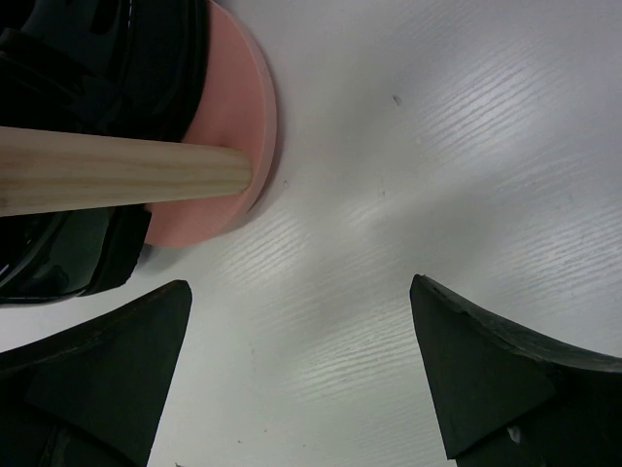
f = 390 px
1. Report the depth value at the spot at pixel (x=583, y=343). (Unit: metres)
0.213
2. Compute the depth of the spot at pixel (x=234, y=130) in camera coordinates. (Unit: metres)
0.249
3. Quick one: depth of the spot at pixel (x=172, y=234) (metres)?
0.284
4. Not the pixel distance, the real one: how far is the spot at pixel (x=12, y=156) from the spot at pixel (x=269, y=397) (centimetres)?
24.5
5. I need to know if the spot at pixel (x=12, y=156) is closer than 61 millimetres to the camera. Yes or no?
No.
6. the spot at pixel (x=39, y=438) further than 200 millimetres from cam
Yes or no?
No.
